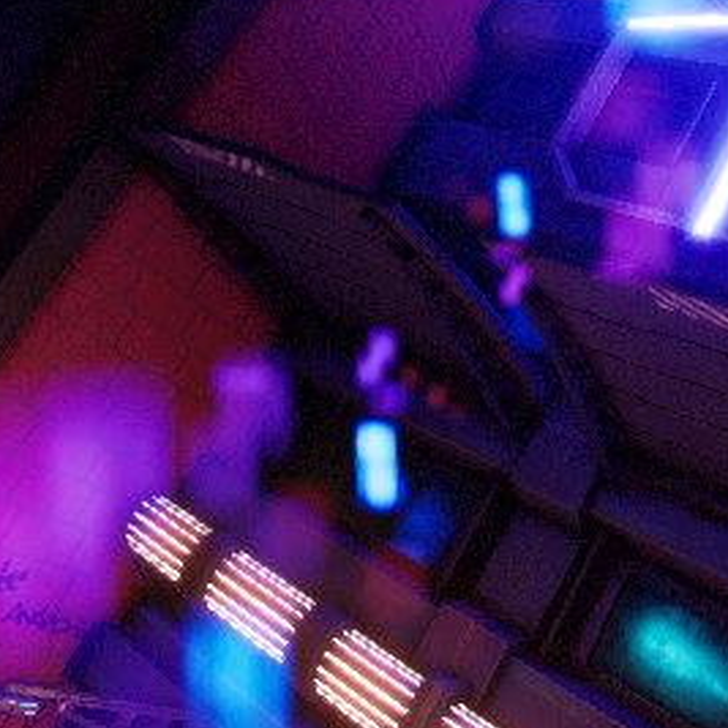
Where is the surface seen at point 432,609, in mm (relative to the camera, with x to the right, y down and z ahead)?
(796, 2667, 9708)

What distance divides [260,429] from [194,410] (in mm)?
1224

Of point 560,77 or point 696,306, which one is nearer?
point 696,306

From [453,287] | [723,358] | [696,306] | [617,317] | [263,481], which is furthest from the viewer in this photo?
[263,481]

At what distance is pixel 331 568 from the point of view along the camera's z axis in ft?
34.6

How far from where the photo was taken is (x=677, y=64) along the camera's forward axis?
11.2m

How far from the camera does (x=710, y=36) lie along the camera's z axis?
1061 cm

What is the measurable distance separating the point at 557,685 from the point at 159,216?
21.9 feet

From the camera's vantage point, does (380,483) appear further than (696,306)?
Yes

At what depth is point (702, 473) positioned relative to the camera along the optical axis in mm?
8436

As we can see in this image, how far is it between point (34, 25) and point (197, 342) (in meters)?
4.23

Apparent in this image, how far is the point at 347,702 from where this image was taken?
9246 millimetres

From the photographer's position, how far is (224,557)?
35.1 feet

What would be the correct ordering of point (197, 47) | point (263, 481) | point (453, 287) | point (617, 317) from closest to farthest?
point (617, 317), point (453, 287), point (197, 47), point (263, 481)

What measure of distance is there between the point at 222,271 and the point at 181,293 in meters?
0.63

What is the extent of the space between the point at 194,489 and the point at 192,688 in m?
2.46

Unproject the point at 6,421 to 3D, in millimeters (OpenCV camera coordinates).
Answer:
(-3754, 577, 9850)

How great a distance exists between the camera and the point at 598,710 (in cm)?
845

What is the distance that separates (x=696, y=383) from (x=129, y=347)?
22.0 ft

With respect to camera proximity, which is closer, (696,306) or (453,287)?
(696,306)

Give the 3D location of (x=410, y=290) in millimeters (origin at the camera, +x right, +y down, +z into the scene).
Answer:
(505, -763, 8796)

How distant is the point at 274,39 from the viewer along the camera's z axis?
1053cm

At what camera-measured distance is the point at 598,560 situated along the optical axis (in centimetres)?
948
